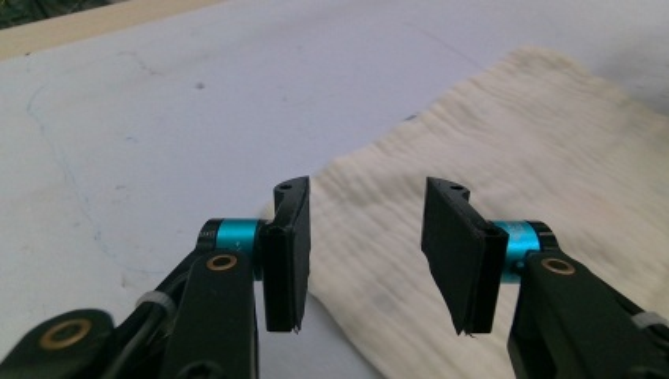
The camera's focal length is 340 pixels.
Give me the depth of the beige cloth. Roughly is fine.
0.24 m.

